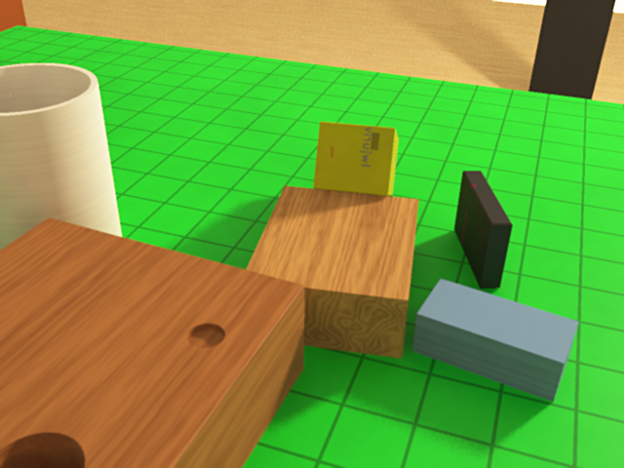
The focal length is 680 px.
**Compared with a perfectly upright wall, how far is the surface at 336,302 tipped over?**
about 0 deg

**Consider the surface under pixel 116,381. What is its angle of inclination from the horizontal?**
about 0 deg

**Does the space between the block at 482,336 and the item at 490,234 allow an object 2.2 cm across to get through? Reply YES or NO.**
YES

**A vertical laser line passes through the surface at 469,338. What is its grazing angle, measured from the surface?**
about 0 deg

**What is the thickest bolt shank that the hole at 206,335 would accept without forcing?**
about 1.4 cm

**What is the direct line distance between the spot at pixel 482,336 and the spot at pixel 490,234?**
about 6.7 cm

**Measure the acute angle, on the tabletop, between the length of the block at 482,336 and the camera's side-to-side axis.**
about 29 deg

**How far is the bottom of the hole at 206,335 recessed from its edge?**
about 0.3 cm

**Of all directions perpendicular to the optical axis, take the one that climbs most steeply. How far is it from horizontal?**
about 58 deg

